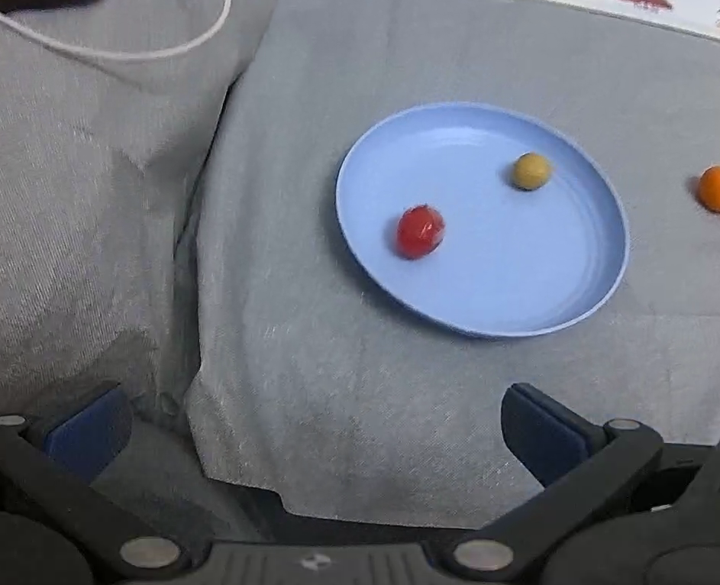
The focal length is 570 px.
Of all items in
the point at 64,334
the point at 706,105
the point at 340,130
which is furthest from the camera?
the point at 706,105

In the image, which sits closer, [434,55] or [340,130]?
[340,130]

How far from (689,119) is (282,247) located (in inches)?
15.91

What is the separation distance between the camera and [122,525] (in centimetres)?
6.6

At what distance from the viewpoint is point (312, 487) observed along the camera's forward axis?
286 millimetres

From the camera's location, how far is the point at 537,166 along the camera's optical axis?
0.381 meters

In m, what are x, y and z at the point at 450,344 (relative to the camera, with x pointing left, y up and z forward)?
(-0.053, -0.031, 0.329)

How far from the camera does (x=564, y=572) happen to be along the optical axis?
0.191 ft

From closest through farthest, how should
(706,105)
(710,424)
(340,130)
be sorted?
(710,424), (340,130), (706,105)

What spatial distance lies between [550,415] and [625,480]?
0.040 meters

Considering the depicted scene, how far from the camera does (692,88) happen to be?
48.8 cm

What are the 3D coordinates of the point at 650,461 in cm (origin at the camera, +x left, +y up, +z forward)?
(-5.0, -2.9, 8.5)

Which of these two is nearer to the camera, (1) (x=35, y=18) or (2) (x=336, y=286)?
(1) (x=35, y=18)

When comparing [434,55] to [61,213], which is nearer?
[61,213]

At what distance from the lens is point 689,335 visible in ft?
1.106

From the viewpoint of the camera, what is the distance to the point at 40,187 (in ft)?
0.691

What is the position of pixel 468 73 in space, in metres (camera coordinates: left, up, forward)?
(-0.099, 0.193, 0.475)

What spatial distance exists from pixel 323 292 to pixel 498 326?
0.350 ft

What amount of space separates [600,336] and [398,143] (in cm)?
19.4

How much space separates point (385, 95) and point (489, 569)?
43.6 cm

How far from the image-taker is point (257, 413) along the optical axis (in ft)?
0.967

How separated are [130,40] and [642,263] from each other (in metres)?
0.357

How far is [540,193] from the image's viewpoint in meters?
0.391
